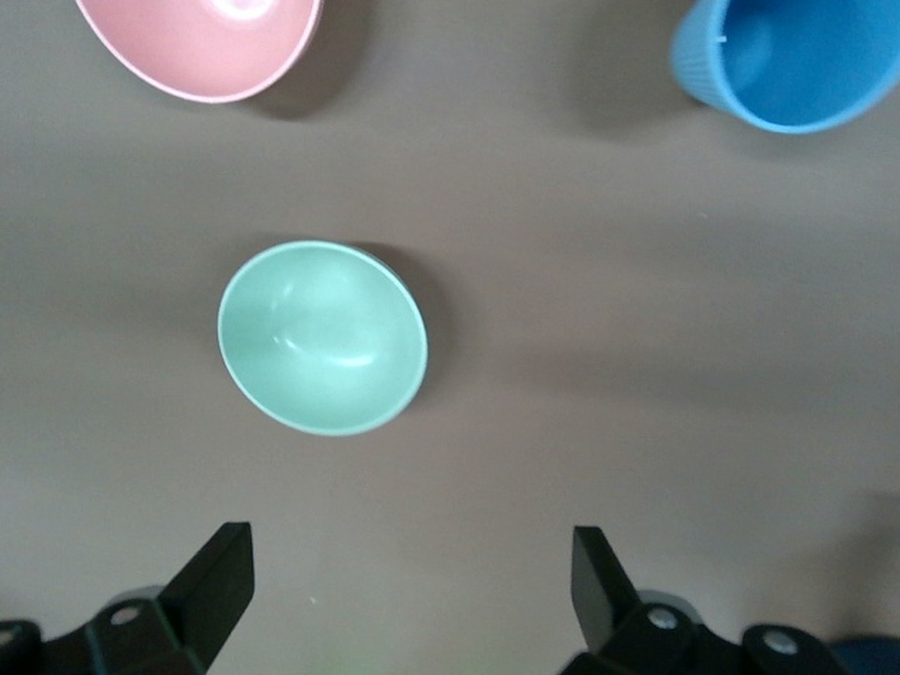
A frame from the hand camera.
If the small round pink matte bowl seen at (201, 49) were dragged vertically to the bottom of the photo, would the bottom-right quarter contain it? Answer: No.
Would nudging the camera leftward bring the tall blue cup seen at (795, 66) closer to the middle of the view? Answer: No.
